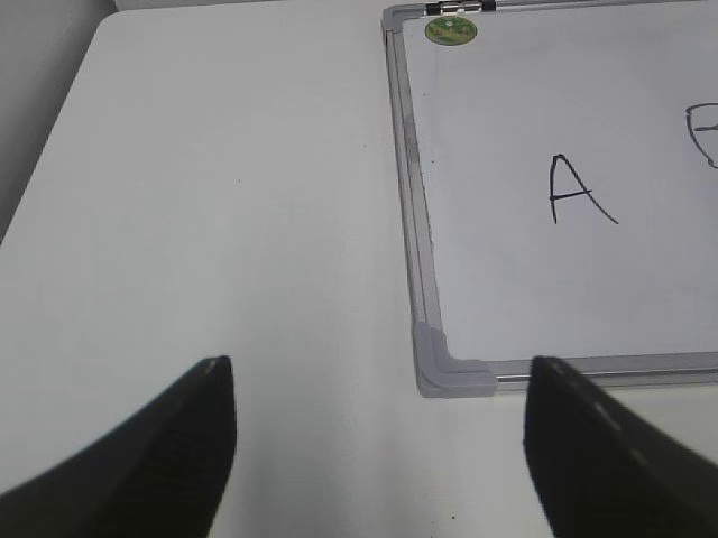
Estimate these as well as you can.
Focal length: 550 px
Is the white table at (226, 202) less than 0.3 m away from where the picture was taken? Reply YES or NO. NO
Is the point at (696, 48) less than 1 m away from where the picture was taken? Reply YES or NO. YES
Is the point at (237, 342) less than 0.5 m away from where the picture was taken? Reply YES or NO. YES
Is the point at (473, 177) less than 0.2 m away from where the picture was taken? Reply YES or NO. NO
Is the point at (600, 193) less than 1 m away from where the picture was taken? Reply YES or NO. YES
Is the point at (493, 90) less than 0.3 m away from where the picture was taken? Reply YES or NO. NO
